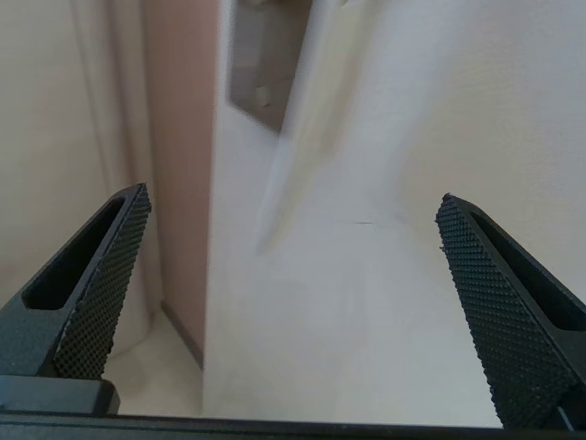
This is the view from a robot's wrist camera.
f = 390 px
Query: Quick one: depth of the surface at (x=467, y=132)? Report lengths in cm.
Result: About 18.0 cm from the camera.
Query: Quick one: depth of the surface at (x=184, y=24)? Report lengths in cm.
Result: About 48.5 cm from the camera.
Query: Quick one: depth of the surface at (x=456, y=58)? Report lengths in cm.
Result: About 17.0 cm from the camera.
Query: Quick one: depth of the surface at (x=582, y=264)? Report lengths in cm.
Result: About 17.1 cm from the camera.
